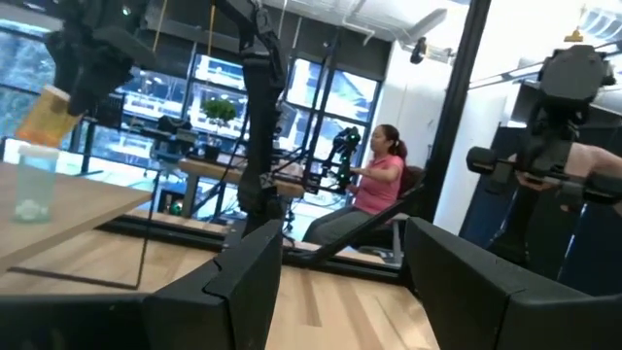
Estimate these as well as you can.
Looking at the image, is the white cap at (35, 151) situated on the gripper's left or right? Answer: left
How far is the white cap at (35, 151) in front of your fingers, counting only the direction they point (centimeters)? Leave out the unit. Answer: 15.1
